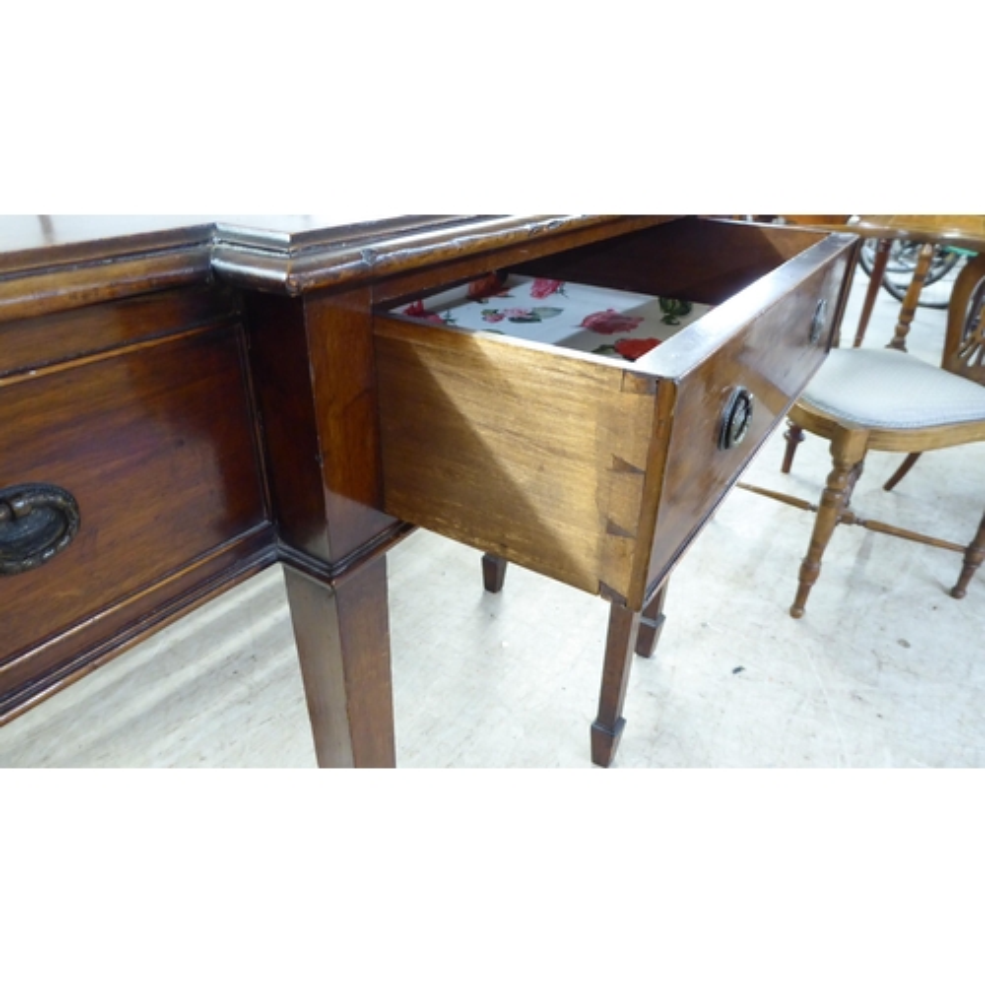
Before I go further, how long is the turned chair leg @ (830, 509) (centimeters)? Answer: About 32.6 cm.
how long the round brass drawer pull @ (735, 418) in real life
I need it in centimeters. Answer: About 5.8 cm.
Is the turned chair leg @ (830, 509) more than 10 cm wide, edge to edge? Answer: No.
